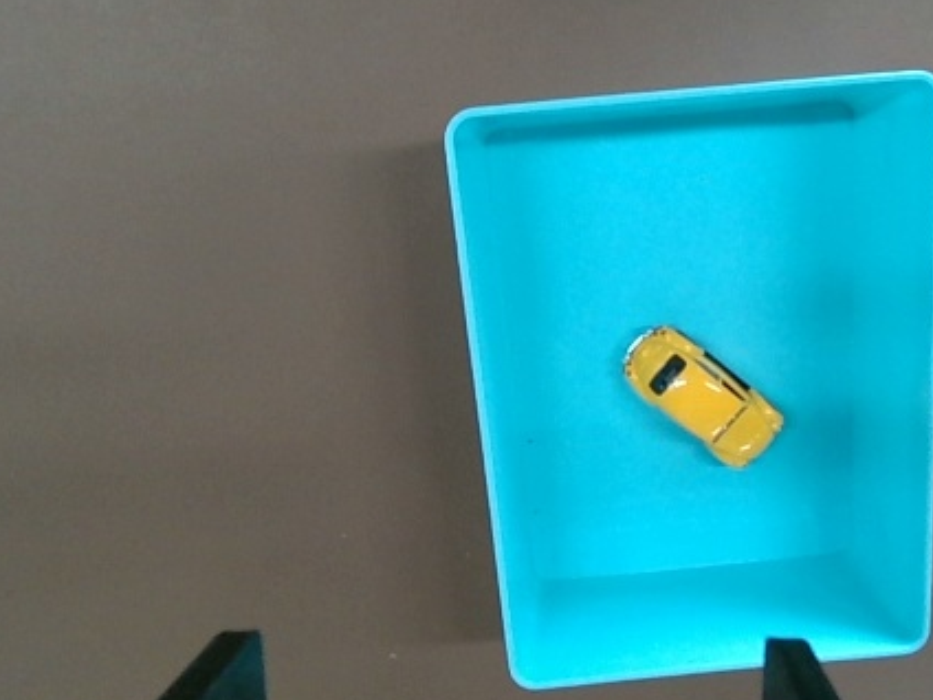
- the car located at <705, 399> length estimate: 10.6 cm
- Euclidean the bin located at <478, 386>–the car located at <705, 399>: 14.8 cm
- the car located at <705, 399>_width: 4.2 cm
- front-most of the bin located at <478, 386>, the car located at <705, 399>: the bin
